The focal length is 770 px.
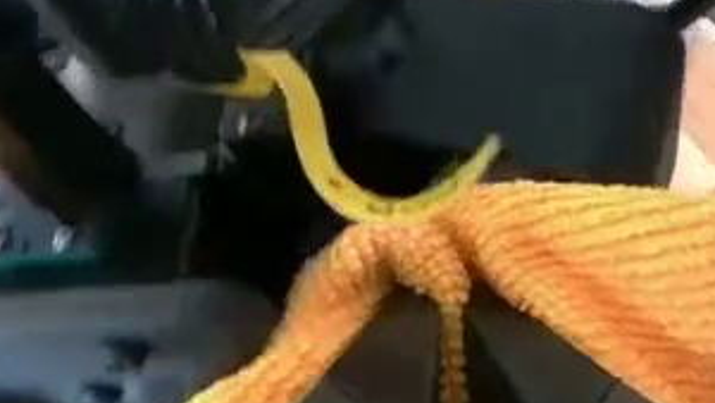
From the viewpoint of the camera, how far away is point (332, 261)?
0.308 ft

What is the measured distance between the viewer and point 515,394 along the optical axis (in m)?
0.072

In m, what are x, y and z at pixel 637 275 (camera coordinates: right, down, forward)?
(0.034, 0.009, 0.094)

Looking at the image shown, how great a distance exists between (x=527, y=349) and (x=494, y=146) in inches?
1.70

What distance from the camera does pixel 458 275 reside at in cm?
9.4

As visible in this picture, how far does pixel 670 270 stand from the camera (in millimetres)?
96

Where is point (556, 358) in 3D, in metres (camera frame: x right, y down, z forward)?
(0.020, 0.016, 0.079)

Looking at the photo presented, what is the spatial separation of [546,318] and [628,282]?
13mm

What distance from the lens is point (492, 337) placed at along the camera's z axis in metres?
0.084

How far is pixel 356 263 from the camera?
0.306ft

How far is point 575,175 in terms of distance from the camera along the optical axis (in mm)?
112

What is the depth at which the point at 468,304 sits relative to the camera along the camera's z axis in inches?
3.68

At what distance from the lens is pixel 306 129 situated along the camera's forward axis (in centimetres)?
11.3

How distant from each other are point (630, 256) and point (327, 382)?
4.4 cm

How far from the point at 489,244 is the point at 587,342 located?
0.052ft

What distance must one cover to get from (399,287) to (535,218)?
0.062 feet

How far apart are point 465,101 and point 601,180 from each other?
0.079 feet

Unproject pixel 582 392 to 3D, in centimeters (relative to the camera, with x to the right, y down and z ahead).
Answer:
(2.1, 1.8, 7.1)
